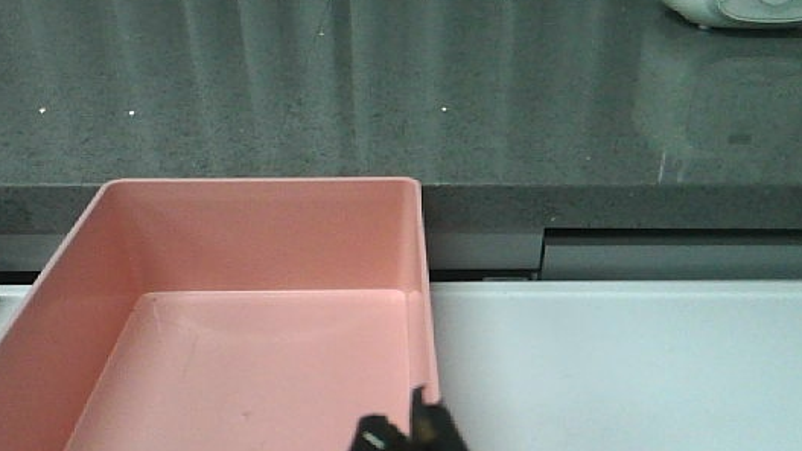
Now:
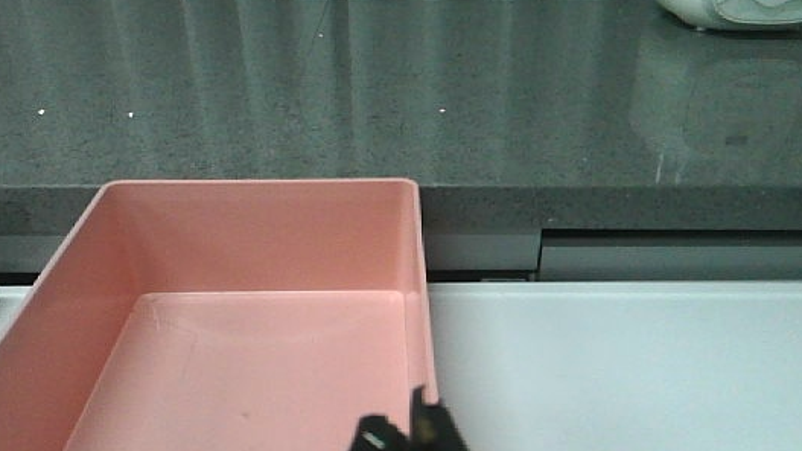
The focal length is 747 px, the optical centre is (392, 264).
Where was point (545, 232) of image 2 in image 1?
[548, 231]
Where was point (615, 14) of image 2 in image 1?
[618, 12]
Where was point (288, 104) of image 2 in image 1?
[289, 102]
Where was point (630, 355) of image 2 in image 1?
[633, 355]
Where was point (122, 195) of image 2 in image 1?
[123, 194]
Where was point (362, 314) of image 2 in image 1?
[364, 314]
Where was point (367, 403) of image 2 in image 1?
[368, 402]
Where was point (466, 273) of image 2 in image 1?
[468, 272]
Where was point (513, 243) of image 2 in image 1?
[516, 242]
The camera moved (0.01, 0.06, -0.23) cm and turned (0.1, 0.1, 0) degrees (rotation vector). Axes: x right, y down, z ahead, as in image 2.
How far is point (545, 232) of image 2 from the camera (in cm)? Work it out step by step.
Match in image 1: (548, 231)
Lens distortion: small
Corrected for the turn = (548, 231) rotated by (-0.1, -0.1, 0) degrees = (547, 232)
Parallax in x = 547 − 545 = 2 px, too small to triangulate
Estimated depth ≈ 62.7 cm
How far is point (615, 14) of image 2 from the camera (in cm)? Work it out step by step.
Match in image 1: (618, 12)
Lens distortion: small
Corrected for the turn = (618, 12) rotated by (-0.1, -0.1, 0) degrees = (616, 14)
Parallax in x = 616 − 615 = 1 px, too small to triangulate
Estimated depth ≈ 103.0 cm
